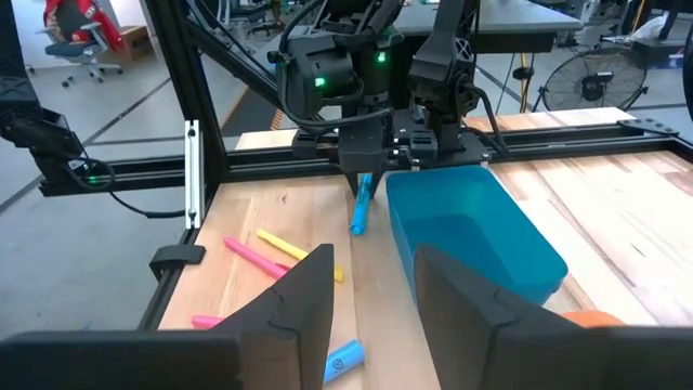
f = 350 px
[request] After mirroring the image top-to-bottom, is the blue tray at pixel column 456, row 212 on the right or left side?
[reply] Right
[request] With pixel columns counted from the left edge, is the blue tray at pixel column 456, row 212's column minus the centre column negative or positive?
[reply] Positive
